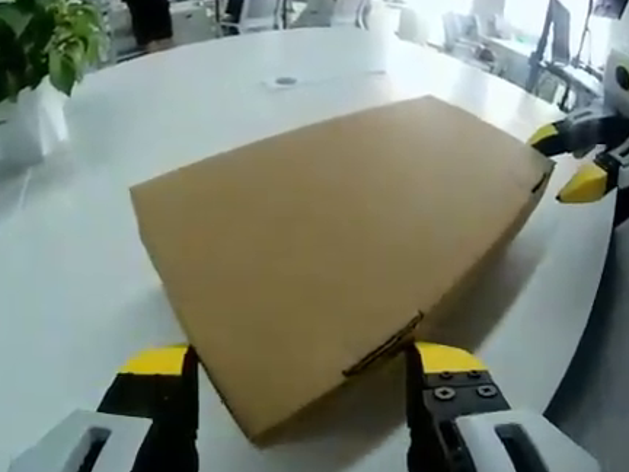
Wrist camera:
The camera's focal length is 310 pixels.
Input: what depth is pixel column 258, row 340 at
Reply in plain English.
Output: Somewhere near 102 millimetres.
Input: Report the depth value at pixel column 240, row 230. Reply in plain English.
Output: Roughly 138 millimetres from the viewpoint.
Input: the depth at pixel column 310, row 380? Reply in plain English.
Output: The depth is 92 millimetres.
